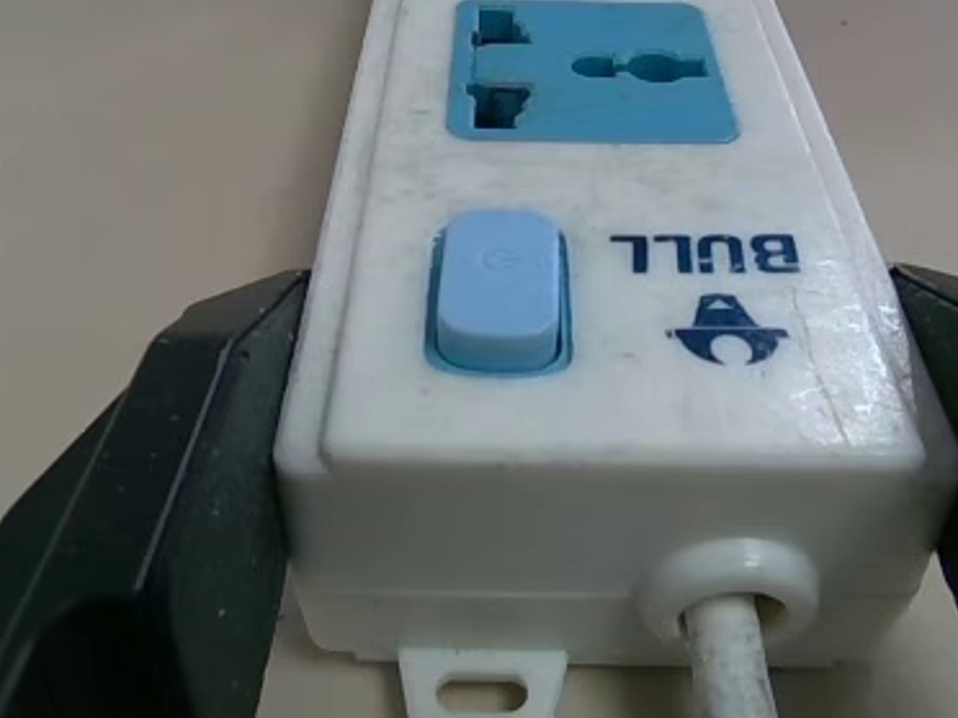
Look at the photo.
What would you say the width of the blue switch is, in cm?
Just about 1.1cm.
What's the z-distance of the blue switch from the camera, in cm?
About 9.0cm.
